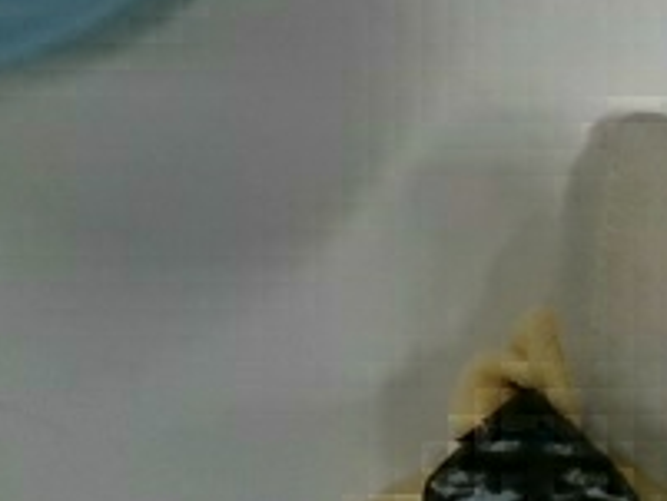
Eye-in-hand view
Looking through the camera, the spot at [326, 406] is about 19.5 centimetres away.
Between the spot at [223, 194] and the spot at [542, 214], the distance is 6.1 centimetres.
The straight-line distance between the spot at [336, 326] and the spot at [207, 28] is 6.3 centimetres.
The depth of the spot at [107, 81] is 20.5 centimetres.
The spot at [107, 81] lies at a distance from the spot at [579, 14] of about 9.2 centimetres.
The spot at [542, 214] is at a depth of 19.0 centimetres.
